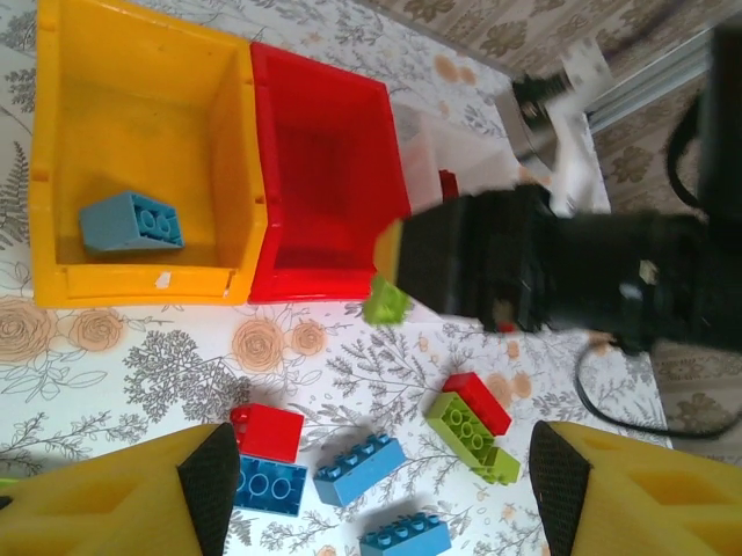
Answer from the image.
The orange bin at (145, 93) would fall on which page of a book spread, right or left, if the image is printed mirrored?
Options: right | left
right

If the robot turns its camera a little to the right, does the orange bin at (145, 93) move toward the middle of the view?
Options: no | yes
no

